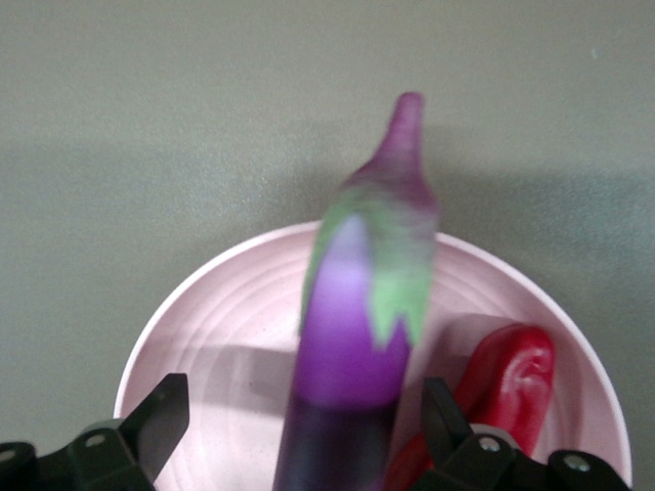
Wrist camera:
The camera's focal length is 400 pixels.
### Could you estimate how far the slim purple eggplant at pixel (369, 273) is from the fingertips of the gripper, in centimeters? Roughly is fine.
8 cm

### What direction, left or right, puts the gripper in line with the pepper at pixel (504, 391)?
right

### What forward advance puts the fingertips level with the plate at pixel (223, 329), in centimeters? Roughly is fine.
1 cm

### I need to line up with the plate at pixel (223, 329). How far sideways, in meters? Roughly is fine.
left by 0.04 m

